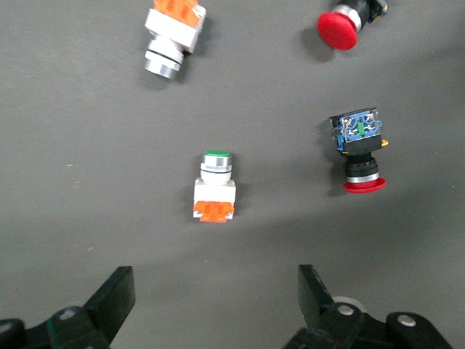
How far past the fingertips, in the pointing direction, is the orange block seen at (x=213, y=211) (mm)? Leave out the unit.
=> 95
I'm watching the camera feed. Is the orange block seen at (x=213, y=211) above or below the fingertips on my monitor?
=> above
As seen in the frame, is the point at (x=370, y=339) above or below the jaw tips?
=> below
